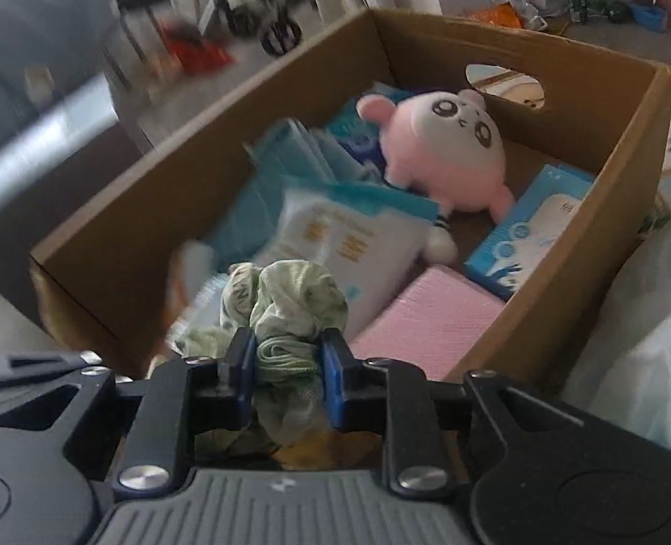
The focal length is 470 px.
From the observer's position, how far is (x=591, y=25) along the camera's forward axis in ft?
4.234

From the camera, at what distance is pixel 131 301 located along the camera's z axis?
371mm

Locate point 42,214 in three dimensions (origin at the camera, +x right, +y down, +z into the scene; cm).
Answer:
(-71.7, -13.2, 99.9)

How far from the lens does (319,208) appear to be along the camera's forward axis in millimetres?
334

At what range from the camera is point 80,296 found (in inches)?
13.35

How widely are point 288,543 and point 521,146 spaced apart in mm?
407

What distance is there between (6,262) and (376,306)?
3.763 ft

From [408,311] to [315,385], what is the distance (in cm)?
18.6

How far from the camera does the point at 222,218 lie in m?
0.398

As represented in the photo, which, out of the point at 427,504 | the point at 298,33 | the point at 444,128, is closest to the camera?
the point at 427,504

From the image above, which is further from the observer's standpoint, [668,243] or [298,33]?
[298,33]

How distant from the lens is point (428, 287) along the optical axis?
12.00 inches

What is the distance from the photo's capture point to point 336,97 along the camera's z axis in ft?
1.419

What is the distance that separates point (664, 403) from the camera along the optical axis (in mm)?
156

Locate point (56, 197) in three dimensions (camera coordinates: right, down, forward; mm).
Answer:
(-668, -171, 990)

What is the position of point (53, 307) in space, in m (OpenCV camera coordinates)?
(-0.201, 0.029, 0.298)

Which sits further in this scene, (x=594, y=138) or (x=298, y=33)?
(x=298, y=33)

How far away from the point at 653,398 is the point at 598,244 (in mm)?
85

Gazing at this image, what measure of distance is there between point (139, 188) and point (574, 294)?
31.0 centimetres

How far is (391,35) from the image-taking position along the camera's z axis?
0.416 m

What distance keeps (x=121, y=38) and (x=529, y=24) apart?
1831 millimetres

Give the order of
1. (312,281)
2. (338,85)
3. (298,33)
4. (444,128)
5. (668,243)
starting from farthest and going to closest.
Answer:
(298,33)
(338,85)
(444,128)
(668,243)
(312,281)
